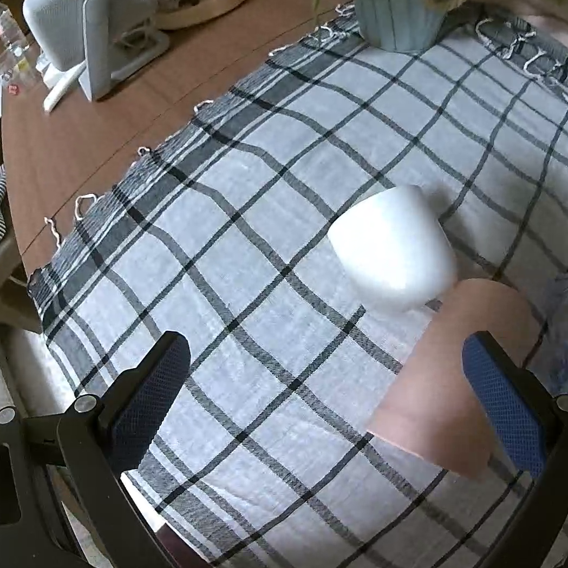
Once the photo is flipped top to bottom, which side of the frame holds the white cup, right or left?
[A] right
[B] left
[A] right
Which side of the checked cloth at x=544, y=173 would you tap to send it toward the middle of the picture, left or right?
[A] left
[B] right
[B] right
